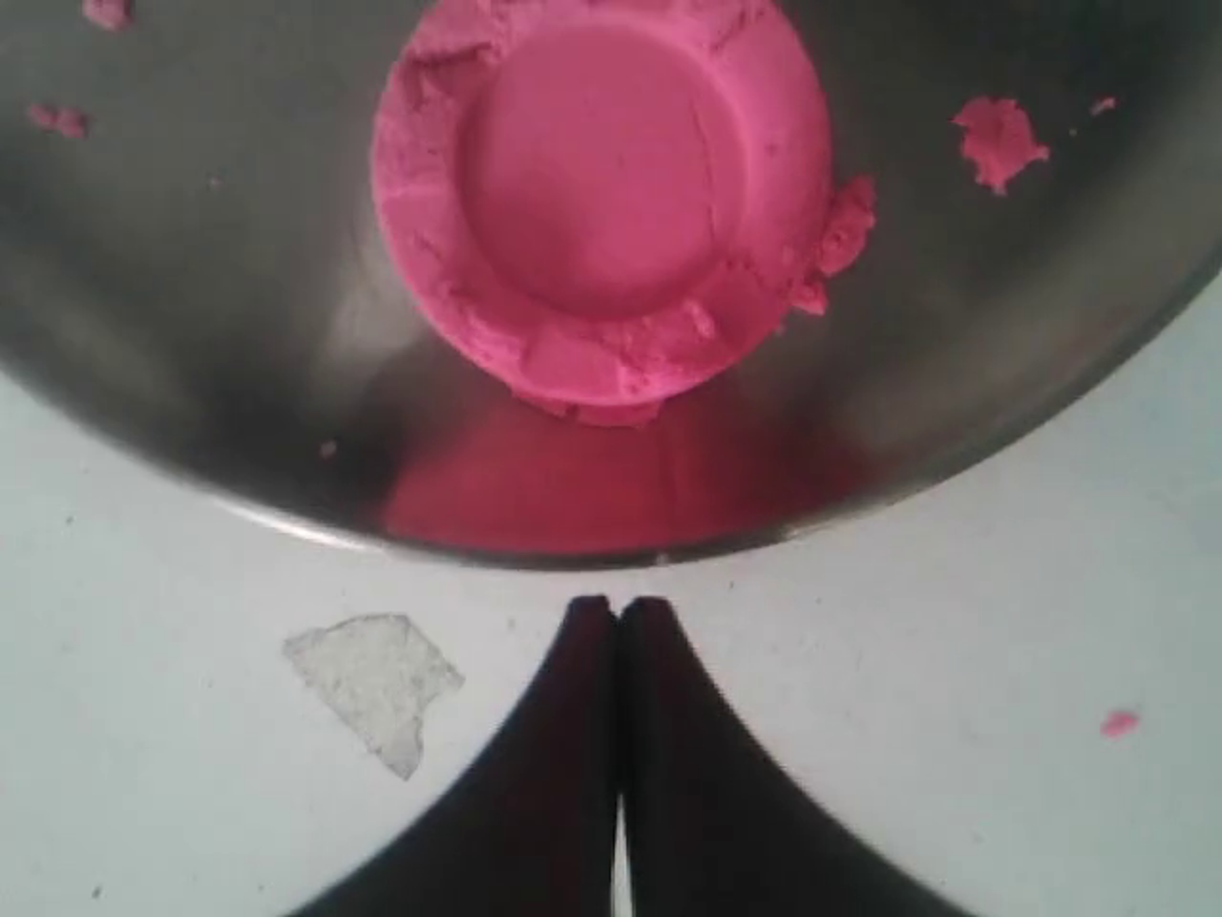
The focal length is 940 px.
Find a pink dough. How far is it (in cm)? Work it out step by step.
Location: (999, 142)
Edges: (972, 100), (1018, 172)
Size in the image = √((1018 − 972)² + (172 − 100)²) = 85 px
Real size ≈ 1.4 cm
Depth = focal length × real size / size in the image = 940 × 1.4 / 85 = 15.5 cm
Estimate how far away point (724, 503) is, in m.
0.15
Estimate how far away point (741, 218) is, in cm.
14.2
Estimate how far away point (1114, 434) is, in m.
0.16
